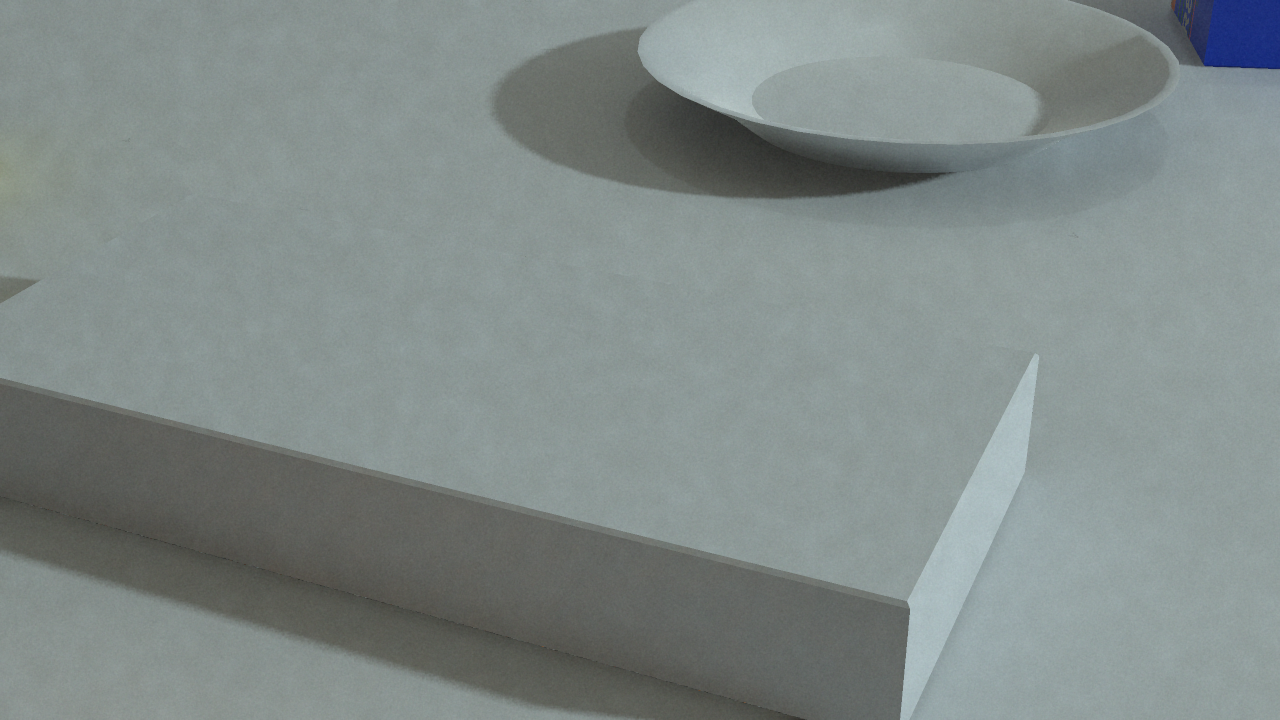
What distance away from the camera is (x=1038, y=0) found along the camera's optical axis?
1.978 ft

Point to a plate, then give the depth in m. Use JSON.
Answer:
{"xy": [910, 75], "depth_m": 0.584}

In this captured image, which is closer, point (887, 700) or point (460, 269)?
point (887, 700)

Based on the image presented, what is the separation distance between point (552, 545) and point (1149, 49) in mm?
338

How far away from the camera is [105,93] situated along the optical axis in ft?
1.895

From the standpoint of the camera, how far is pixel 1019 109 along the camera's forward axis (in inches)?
21.81

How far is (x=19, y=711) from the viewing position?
0.973 feet

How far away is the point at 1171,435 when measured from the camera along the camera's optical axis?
1.247 ft

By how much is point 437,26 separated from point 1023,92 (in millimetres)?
218

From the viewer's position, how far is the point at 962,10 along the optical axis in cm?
61.0

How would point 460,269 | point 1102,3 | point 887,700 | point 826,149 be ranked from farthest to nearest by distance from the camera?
1. point 1102,3
2. point 826,149
3. point 460,269
4. point 887,700

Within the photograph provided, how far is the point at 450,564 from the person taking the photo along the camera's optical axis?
312 millimetres

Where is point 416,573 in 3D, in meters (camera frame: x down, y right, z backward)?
(0.039, -0.041, -0.317)

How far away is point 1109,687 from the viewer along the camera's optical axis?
0.303 meters

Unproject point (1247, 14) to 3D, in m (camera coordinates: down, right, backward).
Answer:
(-0.118, 0.208, -0.595)

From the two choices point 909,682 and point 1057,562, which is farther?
point 1057,562

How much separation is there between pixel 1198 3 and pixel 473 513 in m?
0.417

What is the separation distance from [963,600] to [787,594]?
53 millimetres
